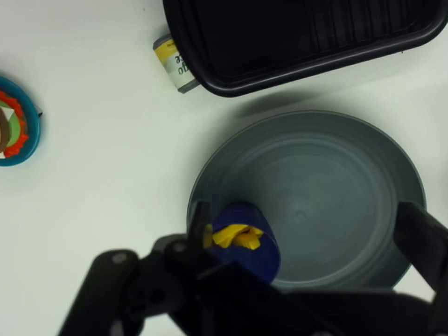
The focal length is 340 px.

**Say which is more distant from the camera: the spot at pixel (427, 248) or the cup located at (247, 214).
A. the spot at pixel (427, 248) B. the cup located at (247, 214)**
B.

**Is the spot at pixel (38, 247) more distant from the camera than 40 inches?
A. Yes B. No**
B.

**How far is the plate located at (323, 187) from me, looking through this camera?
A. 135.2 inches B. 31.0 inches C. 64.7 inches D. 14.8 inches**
D.

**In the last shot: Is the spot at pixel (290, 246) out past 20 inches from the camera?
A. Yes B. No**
B.

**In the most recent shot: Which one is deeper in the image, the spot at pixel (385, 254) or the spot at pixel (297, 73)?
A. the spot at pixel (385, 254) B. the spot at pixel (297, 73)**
A.

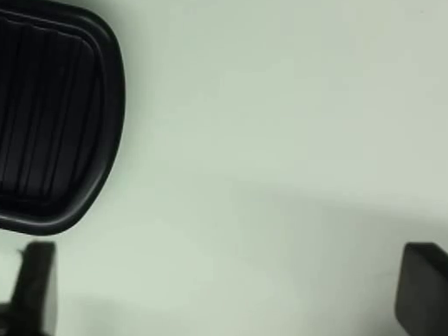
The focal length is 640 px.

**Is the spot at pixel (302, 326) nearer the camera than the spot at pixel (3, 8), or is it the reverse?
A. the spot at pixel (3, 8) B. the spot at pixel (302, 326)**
A.

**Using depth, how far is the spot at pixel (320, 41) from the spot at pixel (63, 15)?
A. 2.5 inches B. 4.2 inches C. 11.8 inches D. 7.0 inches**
D.

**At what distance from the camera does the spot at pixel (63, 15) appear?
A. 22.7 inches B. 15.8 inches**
B.

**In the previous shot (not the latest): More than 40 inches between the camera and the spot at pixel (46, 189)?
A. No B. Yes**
A.

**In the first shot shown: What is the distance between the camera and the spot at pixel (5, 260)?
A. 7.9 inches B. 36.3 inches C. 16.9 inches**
C.

